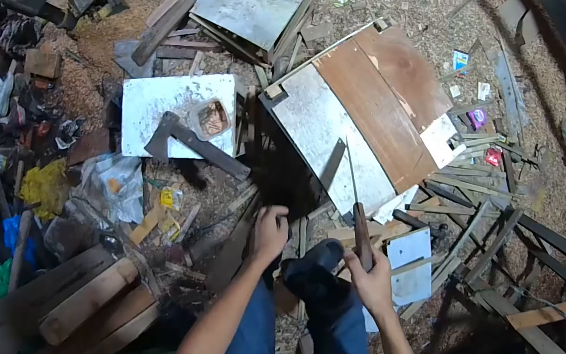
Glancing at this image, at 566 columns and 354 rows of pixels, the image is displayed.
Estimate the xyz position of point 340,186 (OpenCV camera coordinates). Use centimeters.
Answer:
(13.9, 2.3, 68.7)

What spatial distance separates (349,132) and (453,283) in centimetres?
92.3

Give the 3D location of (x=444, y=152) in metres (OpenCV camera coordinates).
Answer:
(0.418, -0.056, 0.653)

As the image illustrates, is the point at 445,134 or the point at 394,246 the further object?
the point at 394,246

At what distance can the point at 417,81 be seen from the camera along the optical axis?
0.637 m

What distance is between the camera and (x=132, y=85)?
2.333ft

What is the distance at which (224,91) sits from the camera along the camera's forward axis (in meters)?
0.717

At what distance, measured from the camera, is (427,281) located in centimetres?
105.0

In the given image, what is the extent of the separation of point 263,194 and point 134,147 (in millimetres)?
552

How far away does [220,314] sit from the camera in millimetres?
359

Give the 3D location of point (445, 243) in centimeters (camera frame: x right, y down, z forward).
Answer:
(68.8, 28.7, 104.8)

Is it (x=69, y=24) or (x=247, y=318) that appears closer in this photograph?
(x=247, y=318)

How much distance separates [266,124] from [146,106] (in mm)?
454

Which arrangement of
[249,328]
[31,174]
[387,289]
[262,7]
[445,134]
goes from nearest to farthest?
[387,289] → [249,328] → [445,134] → [262,7] → [31,174]

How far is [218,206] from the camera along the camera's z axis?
1113mm

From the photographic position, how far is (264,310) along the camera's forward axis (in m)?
0.548

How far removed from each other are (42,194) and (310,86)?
1174mm

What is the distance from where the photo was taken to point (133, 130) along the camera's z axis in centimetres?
73.2

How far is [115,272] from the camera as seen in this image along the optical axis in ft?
3.411

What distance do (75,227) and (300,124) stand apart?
1040 millimetres

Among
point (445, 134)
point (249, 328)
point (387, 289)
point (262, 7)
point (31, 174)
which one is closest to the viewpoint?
point (387, 289)

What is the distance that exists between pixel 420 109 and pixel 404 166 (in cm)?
14.8

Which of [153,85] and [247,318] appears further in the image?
[153,85]
